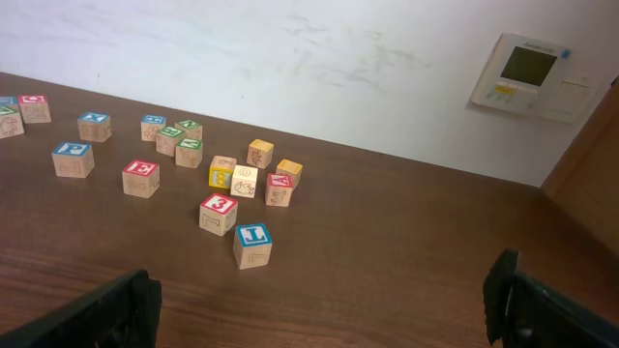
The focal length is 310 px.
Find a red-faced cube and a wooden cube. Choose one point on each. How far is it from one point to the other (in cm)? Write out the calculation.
Red-faced cube: pixel (220, 207), depth ~ 33.2 cm
Wooden cube: pixel (140, 173), depth ~ 35.2 cm
Difference in the image plane ~ 10.2 cm
Depth difference = 35.2 - 33.2 = 2.0 cm
Straight-line distance = sqrt(difference in the image plane**2 + depth difference**2) = sqrt(10.2**2 + 2.0**2) = 10.4 cm
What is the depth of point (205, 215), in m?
0.334
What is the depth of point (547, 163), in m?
0.660
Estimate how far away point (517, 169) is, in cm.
66.6
